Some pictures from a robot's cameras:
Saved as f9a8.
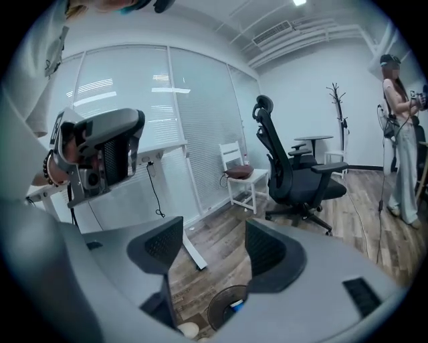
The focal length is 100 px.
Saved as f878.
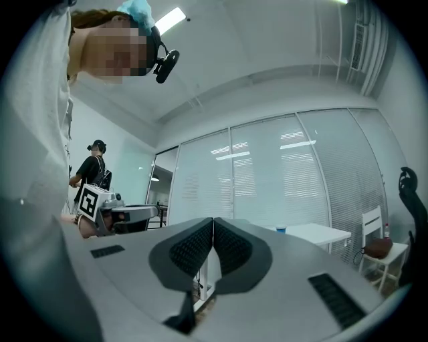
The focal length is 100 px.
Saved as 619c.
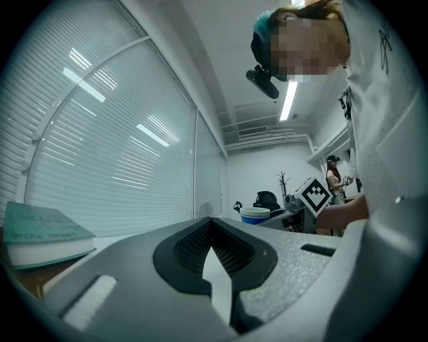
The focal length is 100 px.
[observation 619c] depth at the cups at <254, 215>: 23.1 cm.
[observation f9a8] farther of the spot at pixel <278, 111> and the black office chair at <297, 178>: The spot at pixel <278, 111>.
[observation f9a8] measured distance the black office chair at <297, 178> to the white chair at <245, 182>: 51.2 cm.
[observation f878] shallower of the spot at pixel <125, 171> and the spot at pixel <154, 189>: The spot at pixel <125, 171>.
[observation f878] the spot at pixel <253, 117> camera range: 148.3 cm.
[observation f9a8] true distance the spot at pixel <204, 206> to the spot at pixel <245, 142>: 124.6 cm.
